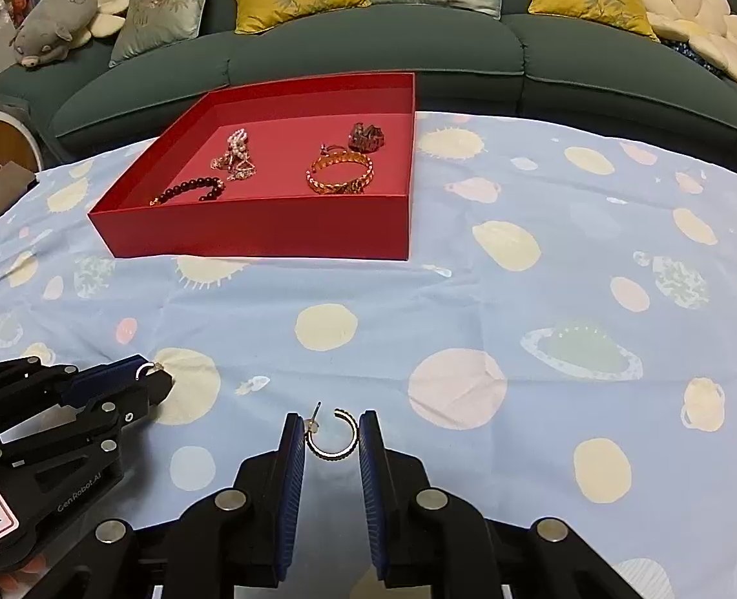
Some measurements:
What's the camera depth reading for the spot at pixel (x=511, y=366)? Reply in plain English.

I'd say 19 cm.

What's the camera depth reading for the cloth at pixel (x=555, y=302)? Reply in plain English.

I'd say 22 cm.

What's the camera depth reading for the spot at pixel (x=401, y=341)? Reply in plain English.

I'd say 21 cm.

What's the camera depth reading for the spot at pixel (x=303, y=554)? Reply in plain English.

I'd say 14 cm.

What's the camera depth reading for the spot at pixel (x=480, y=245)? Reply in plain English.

I'd say 25 cm.

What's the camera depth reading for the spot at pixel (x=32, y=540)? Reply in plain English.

I'd say 8 cm.

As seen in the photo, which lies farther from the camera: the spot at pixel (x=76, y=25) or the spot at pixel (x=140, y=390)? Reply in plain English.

The spot at pixel (x=76, y=25) is more distant.

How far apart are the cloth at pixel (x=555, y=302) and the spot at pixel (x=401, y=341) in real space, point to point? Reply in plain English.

10 cm

